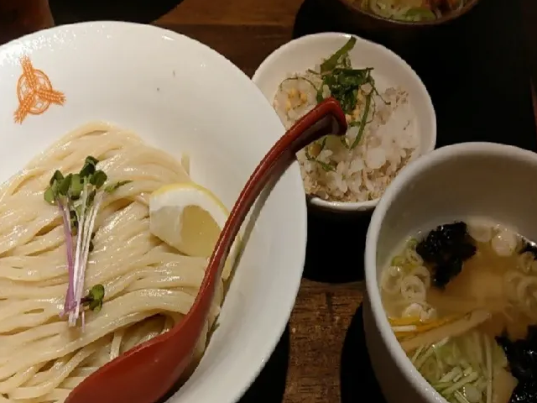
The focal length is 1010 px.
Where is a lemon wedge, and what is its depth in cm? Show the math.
Location: (190, 220)
Opposite edges: (154, 191), (235, 257)
Size in pixels = √((235 - 154)² + (257 - 191)²) = 104 px
Physical size ≈ 5.5 cm
Distance = focal length × physical size / size in pixels = 1010 × 5.5 / 104 = 53.4 cm
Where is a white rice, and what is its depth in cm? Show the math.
Location: (336, 153)
Opposite edges: (274, 107), (407, 163)
Size in pixels = √((407 - 274)² + (163 - 107)²) = 144 px
Physical size ≈ 8.9 cm
Distance = focal length × physical size / size in pixels = 1010 × 8.9 / 144 = 62.4 cm
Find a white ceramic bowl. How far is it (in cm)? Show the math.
Location: (361, 60)
Opposite edges: (280, 46), (435, 138)
Size in pixels = √((435 - 280)² + (138 - 46)²) = 180 px
Physical size ≈ 11.6 cm
Distance = focal length × physical size / size in pixels = 1010 × 11.6 / 180 = 65.1 cm
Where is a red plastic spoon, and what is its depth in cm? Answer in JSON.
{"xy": [179, 342], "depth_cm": 48.4}
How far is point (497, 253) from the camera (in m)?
0.576
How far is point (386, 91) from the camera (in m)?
0.645
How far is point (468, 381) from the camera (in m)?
0.525
